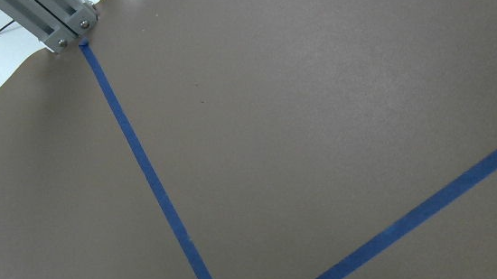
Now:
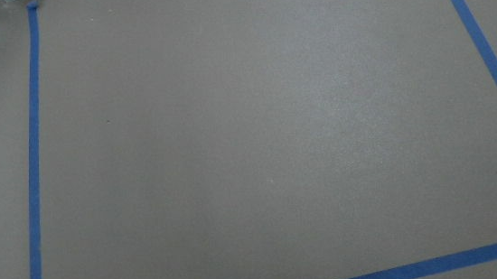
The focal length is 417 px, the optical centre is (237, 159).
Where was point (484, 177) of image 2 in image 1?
out of view
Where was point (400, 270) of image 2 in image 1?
out of view
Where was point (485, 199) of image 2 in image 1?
out of view
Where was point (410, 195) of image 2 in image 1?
out of view
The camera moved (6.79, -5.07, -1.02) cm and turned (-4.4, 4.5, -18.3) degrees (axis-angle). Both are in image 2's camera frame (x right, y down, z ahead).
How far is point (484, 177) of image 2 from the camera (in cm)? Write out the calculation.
Match in image 1: out of view, so can't triangulate
Estimated depth: about 30.0 cm
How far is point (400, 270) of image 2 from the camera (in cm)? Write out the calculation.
Match in image 1: out of view, so can't triangulate
Estimated depth: about 28.7 cm
